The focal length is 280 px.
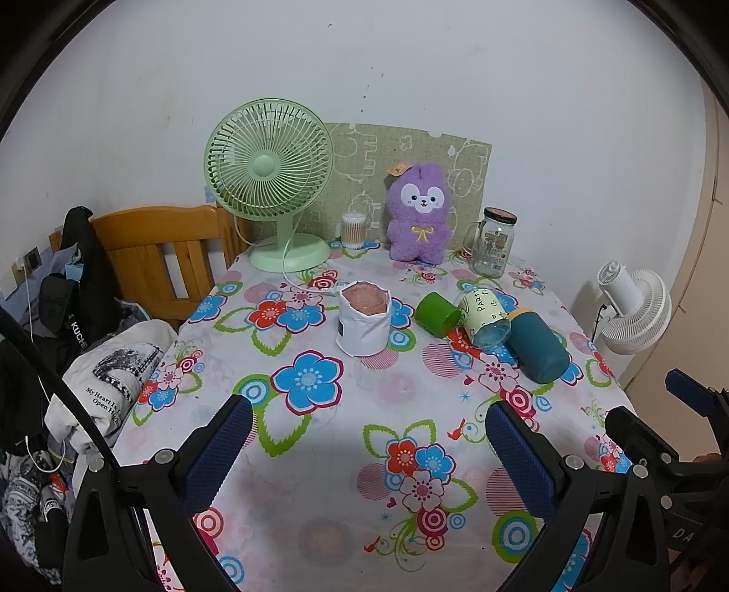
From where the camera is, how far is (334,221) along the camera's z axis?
64.0cm

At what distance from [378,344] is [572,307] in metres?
0.822

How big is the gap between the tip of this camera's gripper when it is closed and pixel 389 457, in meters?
0.154

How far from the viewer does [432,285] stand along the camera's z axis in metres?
0.513

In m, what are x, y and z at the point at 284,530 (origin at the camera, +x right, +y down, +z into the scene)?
(-0.070, 0.178, 0.178)

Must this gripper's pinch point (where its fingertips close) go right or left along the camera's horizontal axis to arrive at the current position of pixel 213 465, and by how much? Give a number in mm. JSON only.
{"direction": "left", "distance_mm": 51}

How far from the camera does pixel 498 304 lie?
1.170ft

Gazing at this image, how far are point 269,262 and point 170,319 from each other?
0.526m

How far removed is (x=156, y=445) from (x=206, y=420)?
7.1 cm

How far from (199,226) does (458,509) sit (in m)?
0.748

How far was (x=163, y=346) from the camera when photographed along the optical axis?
50.5 cm

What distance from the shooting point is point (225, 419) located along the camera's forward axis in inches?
3.44

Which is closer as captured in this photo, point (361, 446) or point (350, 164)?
point (361, 446)

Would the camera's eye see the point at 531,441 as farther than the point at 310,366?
No

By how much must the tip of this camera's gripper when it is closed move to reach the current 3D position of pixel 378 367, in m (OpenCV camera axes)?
(0.014, 0.026, 0.210)

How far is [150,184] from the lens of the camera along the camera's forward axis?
1.726 ft

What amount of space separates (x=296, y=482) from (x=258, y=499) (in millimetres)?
41

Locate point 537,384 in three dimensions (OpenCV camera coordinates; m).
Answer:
(0.231, 0.090, 0.322)

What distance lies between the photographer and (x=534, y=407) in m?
0.293

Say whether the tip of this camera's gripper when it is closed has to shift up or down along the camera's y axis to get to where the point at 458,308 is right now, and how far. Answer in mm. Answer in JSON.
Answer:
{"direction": "up", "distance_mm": 47}

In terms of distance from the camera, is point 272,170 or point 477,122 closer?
point 272,170

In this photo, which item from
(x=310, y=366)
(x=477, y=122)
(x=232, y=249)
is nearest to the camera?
(x=310, y=366)

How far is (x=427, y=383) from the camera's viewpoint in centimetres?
32.4

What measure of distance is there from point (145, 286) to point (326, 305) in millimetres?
693

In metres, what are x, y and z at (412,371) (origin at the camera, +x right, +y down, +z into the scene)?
(0.055, 0.066, 0.339)

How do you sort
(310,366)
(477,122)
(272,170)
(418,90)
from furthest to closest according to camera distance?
(477,122) > (418,90) > (272,170) > (310,366)

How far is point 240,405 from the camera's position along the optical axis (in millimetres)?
99
